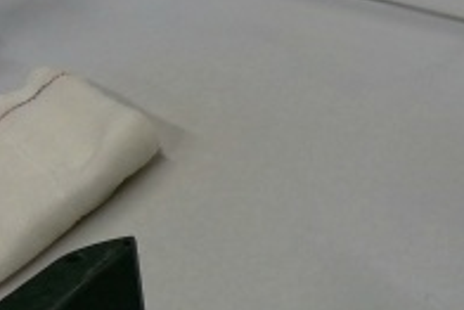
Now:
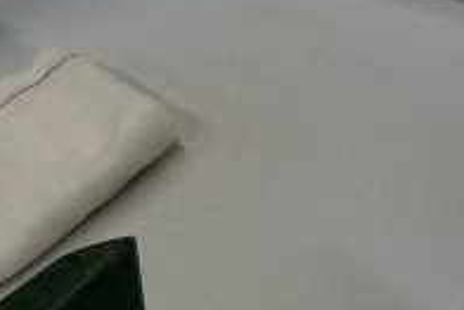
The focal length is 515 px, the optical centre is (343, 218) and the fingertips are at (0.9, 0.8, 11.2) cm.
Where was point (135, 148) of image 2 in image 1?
[120, 157]
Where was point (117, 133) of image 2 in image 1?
[103, 145]
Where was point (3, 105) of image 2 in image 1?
out of view
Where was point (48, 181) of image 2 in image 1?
[38, 190]
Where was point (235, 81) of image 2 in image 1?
[216, 94]
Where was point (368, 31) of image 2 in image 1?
[341, 44]
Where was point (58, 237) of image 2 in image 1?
[47, 243]
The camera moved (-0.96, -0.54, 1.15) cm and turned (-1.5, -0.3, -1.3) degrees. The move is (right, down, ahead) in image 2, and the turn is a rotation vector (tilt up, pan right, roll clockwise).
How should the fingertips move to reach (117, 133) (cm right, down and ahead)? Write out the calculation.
In image 1: (103, 145)
Lens distortion: small
With the camera's turn undone = (103, 145) rotated by (1.5, 0.3, 1.3) degrees = (107, 126)
Parallax in x = 107 − 117 = -10 px
Pixels from centre = 107 − 343 = -236 px
Depth = (focal length × move right − pixels from centre × move ahead) / parallax = (515 × (-0.96) − (-236) × 1.15) / (-10) = (-494.4 − (-271.4)) / (-10) = -223 / (-10) = 22.3 cm
Right of the camera = (x − centre x) × depth / focal length = (117 − 343) × 22.3 / 515 = -9.8 cm
Down from the camera = (y − centre y) × depth / focal length = (133 − 218) × 22.3 / 515 = -3.7 cm
From the fingertips = (right, down, depth) − fingertips = (-9.8, -3.7, 22.3) − (0.9, 0.8, 11.2) = (-10.7, -4.5, 11.1) cm
Is that point where the fingertips would close? no
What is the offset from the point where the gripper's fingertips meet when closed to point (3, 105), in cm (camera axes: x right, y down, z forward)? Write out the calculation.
In image 1: out of view, so can't triangulate
Depth ≈ 25.8 cm
Right of the camera ≈ -17.2 cm
Down from the camera ≈ -5.8 cm
From the fingertips = (right, down, depth) − fingertips = (-17.2, -5.8, 25.8) − (0.9, 0.8, 11.2) = (-18.1, -6.6, 14.6) cm
Is that point where the fingertips would close? no
